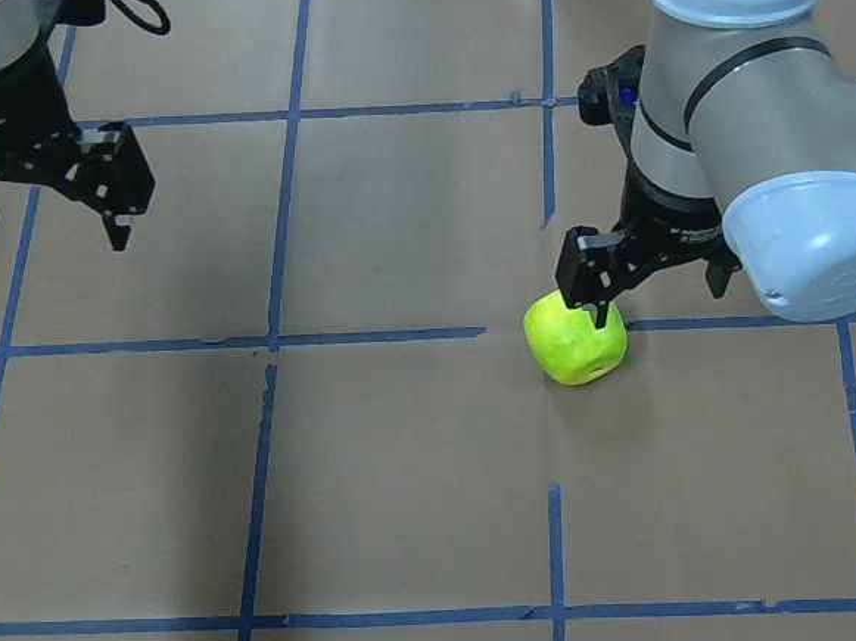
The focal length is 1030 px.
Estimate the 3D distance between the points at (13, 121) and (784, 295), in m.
0.441
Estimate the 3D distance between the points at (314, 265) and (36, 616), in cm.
36.2
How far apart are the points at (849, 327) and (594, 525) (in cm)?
27.6
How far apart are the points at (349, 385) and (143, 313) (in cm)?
20.4
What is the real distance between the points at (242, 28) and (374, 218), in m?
0.273
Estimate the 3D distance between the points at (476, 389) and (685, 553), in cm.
21.7
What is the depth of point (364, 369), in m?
0.876
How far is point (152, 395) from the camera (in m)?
0.876
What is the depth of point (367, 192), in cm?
95.2
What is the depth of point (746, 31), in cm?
46.7
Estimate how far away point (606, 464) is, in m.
0.832
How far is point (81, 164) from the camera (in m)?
0.649
